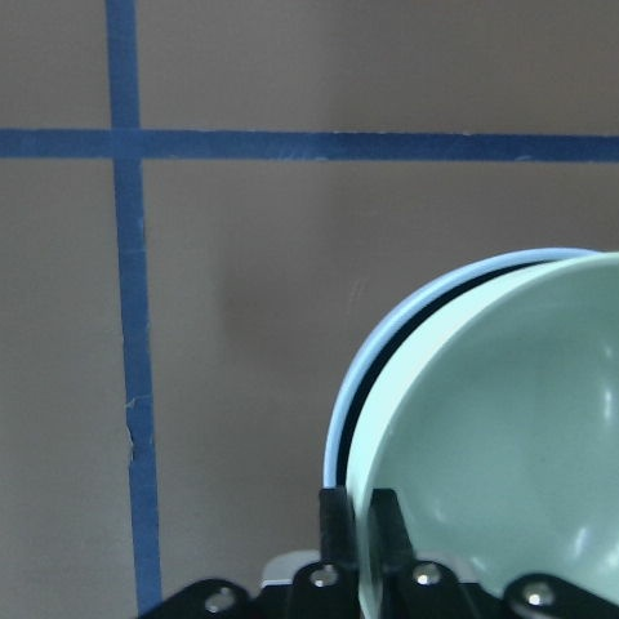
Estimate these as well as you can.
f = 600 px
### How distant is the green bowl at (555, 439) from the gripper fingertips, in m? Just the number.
0.073

